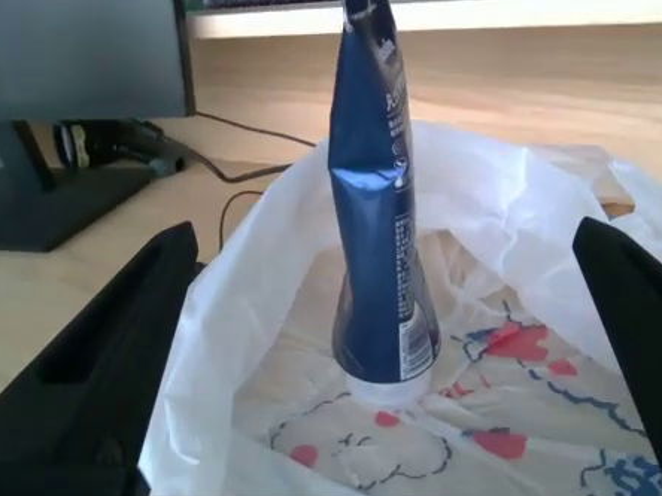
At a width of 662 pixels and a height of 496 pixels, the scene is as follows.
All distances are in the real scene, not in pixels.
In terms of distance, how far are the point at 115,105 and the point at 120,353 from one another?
1.347 ft

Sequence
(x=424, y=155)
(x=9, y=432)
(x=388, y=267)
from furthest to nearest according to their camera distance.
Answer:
(x=424, y=155), (x=388, y=267), (x=9, y=432)

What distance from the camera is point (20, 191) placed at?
56.7 cm

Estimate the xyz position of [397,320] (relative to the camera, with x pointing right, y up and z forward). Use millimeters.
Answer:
(28, -31, 205)

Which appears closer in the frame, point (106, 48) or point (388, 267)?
point (388, 267)

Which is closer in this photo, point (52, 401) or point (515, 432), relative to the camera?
point (52, 401)

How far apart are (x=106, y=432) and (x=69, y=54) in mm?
447

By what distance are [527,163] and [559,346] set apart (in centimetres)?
12.0

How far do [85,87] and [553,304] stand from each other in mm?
418

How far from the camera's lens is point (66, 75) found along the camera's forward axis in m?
0.439

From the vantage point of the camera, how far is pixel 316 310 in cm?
31.8

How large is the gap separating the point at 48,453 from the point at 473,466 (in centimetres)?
20.5

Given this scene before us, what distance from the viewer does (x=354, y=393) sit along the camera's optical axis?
10.54 inches

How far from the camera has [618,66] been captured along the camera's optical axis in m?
0.389

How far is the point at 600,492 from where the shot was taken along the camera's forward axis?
8.09 inches

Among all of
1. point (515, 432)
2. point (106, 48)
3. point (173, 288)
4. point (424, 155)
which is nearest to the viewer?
point (173, 288)

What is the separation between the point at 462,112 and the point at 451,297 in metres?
0.216

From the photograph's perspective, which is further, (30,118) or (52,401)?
(30,118)

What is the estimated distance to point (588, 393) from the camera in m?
0.252

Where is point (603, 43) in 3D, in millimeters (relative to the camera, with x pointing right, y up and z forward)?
(221, 166, 385)

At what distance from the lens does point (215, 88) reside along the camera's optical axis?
1.828ft

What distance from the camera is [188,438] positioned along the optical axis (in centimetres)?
19.0

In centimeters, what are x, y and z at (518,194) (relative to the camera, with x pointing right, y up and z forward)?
(12.4, 3.5, 31.6)
